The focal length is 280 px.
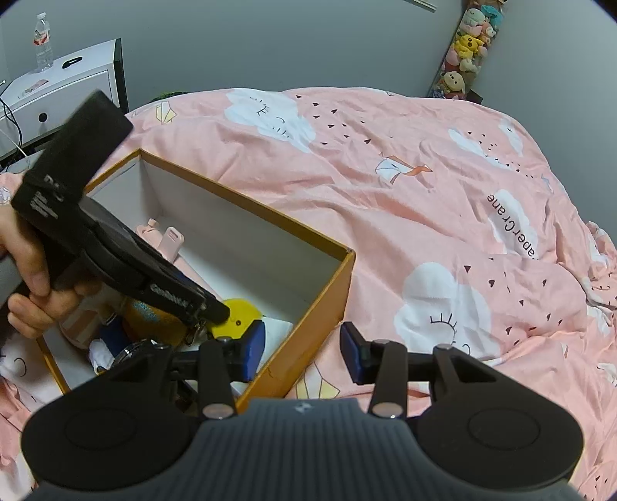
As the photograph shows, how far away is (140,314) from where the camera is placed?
9.17 inches

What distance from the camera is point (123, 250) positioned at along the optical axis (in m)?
0.137

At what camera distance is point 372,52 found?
4.620 feet

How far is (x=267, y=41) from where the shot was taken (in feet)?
3.785

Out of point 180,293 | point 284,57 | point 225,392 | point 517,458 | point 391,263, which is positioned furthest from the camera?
point 284,57

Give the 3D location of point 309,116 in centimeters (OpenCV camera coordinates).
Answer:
(0.8, -29.9, 55.5)

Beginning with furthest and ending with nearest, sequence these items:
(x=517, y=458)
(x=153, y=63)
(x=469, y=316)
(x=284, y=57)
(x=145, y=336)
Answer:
(x=284, y=57) → (x=153, y=63) → (x=469, y=316) → (x=145, y=336) → (x=517, y=458)

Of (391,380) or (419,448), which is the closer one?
(419,448)

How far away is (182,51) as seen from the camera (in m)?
1.019

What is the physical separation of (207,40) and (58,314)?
4.651 feet

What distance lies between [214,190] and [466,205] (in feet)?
1.565

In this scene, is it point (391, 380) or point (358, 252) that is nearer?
point (391, 380)

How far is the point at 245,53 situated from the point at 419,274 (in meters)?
1.419

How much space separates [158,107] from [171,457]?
0.498 metres

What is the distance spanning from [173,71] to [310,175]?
120.0 centimetres

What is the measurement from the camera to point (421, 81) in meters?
1.700

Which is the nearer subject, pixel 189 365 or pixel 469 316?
pixel 189 365

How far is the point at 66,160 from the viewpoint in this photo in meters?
0.108

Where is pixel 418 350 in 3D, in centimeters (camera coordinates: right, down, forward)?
(12.2, 9.7, 28.6)

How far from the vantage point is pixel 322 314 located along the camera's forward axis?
198mm

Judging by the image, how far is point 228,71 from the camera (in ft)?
4.005

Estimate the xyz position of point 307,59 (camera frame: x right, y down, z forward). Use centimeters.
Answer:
(1.4, -110.0, 132.9)

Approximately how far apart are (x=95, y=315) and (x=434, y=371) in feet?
0.919
